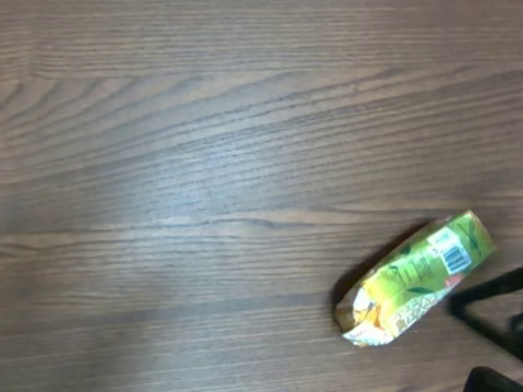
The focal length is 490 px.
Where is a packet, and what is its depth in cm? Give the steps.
Location: (418, 274)
Edges: (344, 337), (480, 220)
Apparent size = sqrt((480 - 344)**2 + (337 - 220)**2) = 179 px
Physical size ~ 15.1 cm
Depth = focal length * physical size / apparent size = 490 * 15.1 / 179 = 41.3 cm
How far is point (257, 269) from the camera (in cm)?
41.4
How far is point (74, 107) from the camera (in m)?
0.397
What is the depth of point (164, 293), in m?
0.403
